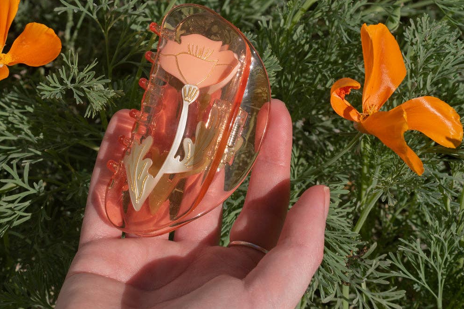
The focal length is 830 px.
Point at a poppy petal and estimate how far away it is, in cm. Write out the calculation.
Position in the image: (379, 66)
Edges: (376, 111), (381, 23)
Size in the image = √((381 - 376)² + (111 - 23)²) = 88 px
Physical size ≈ 4.0 cm
Distance from the camera = focal length × physical size / size in the image = 830 × 4.0 / 88 = 37.7 cm
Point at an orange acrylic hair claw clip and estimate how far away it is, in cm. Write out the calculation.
Position in the image: (190, 125)
Edges: (148, 236), (227, 23)
Size in the image = √((227 - 148)² + (236 - 23)²) = 227 px
Physical size ≈ 10.6 cm
Distance from the camera = focal length × physical size / size in the image = 830 × 10.6 / 227 = 38.8 cm
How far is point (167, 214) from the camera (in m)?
0.382
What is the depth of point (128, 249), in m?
0.385
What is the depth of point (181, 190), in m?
0.384
